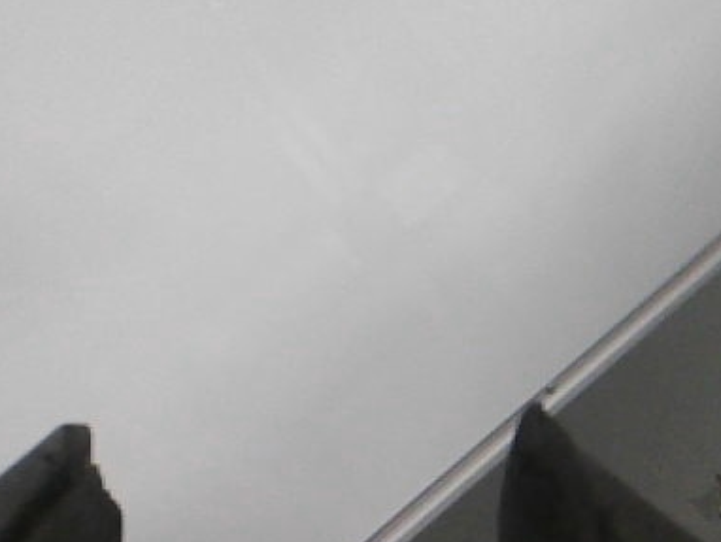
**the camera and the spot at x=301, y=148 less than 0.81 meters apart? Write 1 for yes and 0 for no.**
1

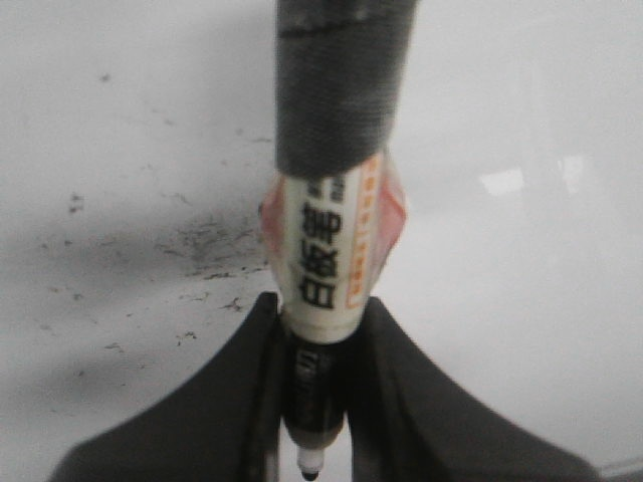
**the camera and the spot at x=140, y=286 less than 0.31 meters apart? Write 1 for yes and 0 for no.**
1

